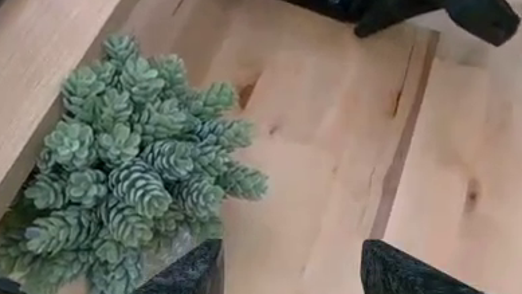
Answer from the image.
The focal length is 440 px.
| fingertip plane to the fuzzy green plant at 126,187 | 7.5 centimeters |
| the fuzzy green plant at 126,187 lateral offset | 6.5 centimeters left |
